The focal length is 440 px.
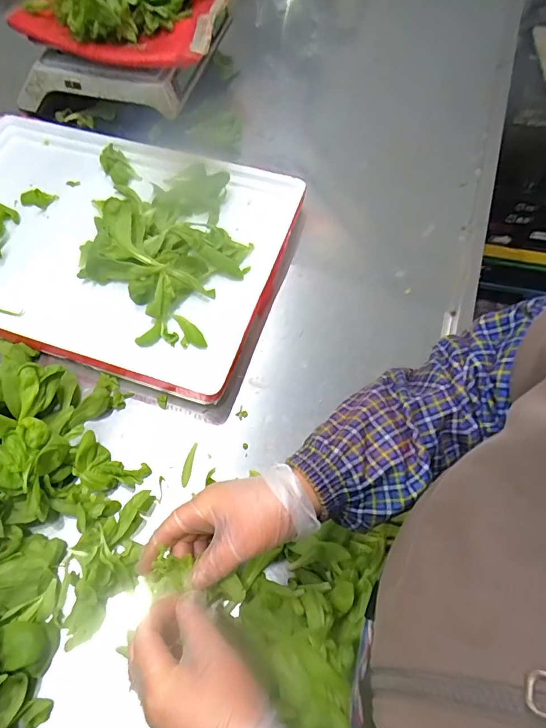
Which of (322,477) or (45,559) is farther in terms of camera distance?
(45,559)

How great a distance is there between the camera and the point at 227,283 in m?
0.608

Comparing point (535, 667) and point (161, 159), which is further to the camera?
point (161, 159)

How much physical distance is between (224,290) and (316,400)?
7.57 inches

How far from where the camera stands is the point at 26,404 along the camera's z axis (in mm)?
443

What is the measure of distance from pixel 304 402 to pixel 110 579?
301 millimetres

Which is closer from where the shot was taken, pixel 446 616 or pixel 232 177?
pixel 446 616

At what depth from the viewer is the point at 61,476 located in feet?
1.466

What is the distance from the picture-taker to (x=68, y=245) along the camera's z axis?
2.046 feet

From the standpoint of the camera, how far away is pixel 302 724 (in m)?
0.331

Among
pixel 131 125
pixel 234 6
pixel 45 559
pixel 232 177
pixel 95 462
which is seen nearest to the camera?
pixel 45 559

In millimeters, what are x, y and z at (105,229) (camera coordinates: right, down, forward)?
(-235, -177, 595)

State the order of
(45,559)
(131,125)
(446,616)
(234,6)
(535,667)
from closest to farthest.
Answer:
(535,667) < (446,616) < (45,559) < (131,125) < (234,6)

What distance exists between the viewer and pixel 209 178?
26.18 inches

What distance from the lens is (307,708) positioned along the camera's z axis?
13.21 inches

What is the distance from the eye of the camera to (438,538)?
23.7 cm

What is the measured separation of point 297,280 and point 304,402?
0.616ft

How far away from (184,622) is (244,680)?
0.056 meters

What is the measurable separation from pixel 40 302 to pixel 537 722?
2.021 feet

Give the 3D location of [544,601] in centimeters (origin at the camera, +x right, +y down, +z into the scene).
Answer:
(10.8, 9.8, 18.2)

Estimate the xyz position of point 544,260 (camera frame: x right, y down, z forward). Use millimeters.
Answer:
(822, -299, 1547)

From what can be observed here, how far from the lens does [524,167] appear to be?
4.197ft

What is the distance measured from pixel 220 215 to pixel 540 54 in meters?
1.107
